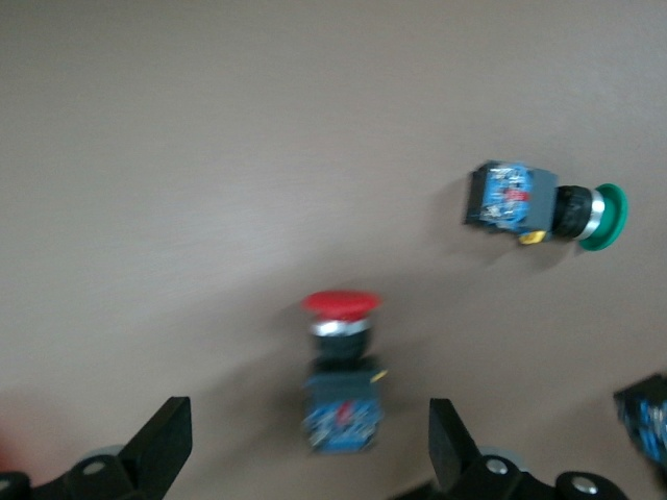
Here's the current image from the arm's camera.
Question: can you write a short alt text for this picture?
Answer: push-button switches with blue-marked bodies lie on a plain pale surface in front of a black gripper.

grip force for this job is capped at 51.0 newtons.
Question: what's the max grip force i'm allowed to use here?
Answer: 51.0 newtons

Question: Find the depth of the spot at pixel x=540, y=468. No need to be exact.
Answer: Roughly 24 cm

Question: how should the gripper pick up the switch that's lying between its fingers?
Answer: close the fingers gently on the sides of its boxy body and avoid pressing on the cap.

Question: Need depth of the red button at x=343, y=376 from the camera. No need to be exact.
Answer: Roughly 20 cm

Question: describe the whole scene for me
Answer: a red-capped push button and a green-capped one lie on a plain greyish surface, both with dark bodies and blue markings. part of another dark and blue object shows at the right edge, and there's a blurry red patch at the lower left. two black gripper fingers reach in from the bottom.

